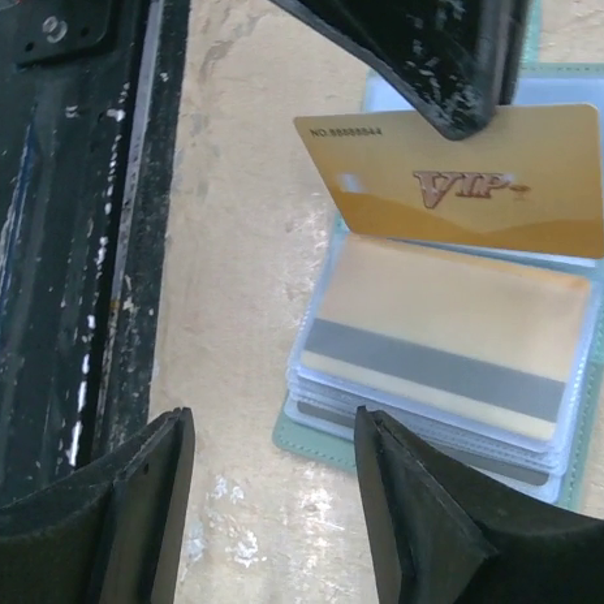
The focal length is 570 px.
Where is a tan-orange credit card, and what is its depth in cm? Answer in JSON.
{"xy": [496, 190], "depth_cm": 15.2}
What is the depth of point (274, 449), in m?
0.223
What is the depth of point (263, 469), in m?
0.223
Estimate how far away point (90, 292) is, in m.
0.276
